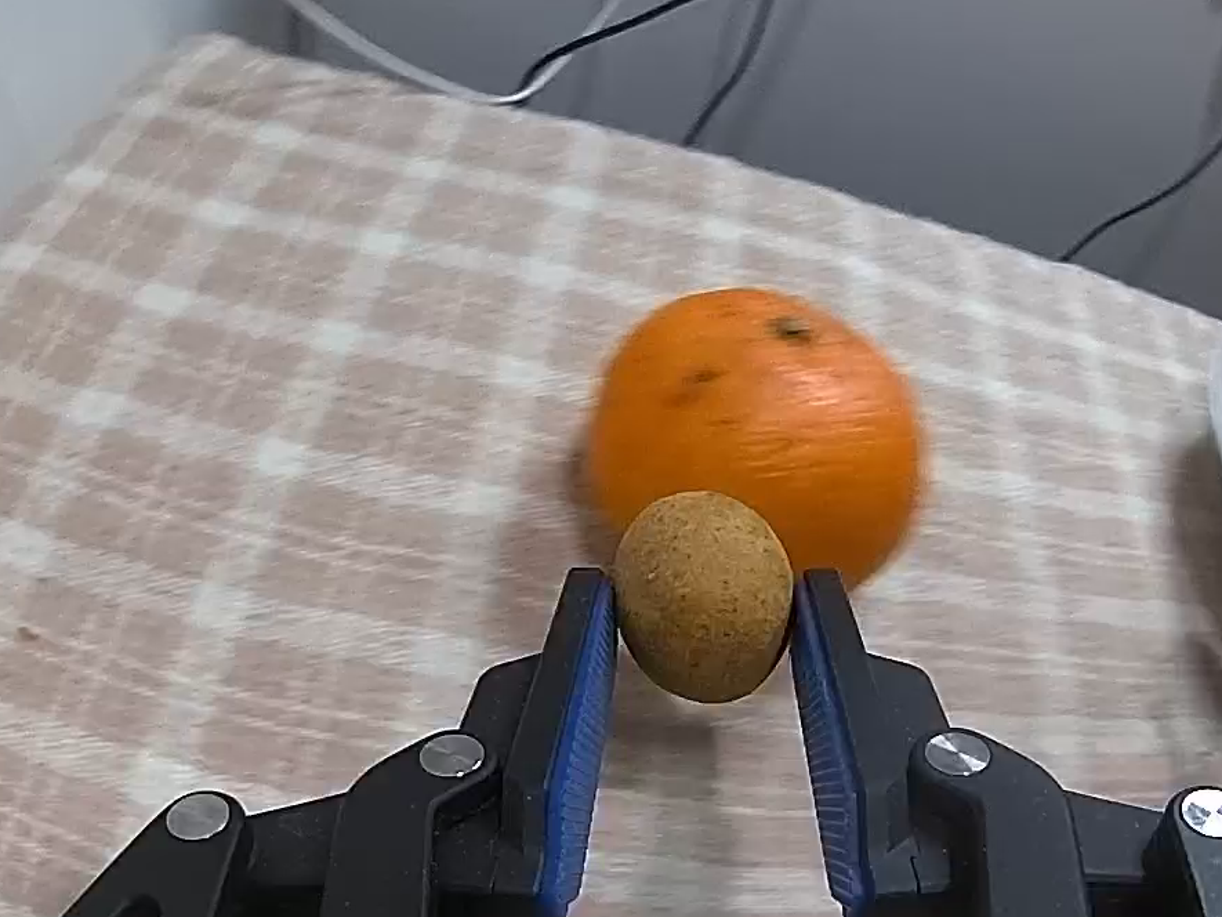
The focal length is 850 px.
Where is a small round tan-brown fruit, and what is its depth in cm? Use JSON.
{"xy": [702, 615], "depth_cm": 11.0}
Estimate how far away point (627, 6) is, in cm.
40.6
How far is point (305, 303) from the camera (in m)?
0.20
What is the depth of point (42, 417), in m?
0.15
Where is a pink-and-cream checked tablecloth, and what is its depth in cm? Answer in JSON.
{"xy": [167, 398], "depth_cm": 17.1}
